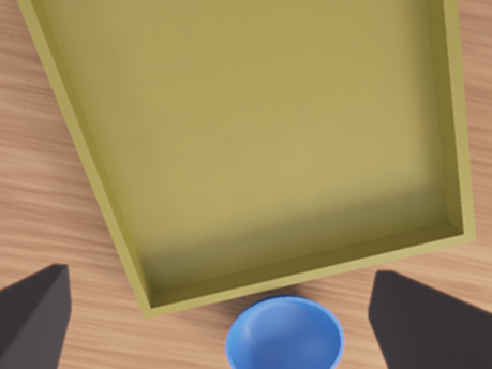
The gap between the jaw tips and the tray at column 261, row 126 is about 234 millimetres.
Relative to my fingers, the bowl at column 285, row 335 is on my right.
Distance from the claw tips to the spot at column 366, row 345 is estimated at 352 millimetres.
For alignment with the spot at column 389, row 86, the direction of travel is right.
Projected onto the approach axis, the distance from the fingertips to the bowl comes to 225 millimetres.
